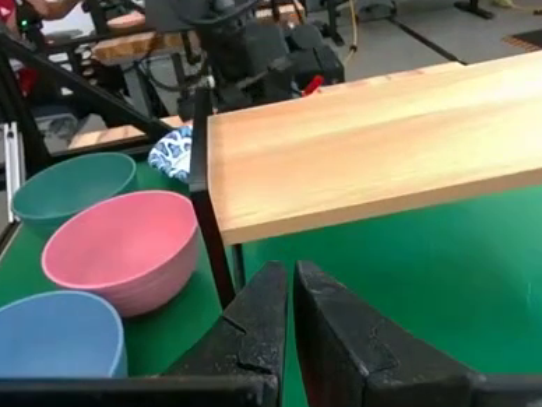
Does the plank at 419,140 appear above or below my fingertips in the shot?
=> In the shot, the plank at 419,140 is above the fingertips.
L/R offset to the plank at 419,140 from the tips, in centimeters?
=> That's 10.4 centimeters to the right.
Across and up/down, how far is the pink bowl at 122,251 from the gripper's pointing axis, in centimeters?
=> Go 15.5 centimeters to the left and 15.6 centimeters down.
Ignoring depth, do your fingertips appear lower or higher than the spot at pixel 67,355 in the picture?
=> The fingertips are higher in the picture.
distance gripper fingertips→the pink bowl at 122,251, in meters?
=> 0.411 meters in a straight line.
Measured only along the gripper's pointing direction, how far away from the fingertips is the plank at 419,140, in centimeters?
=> About 22.2 centimeters.
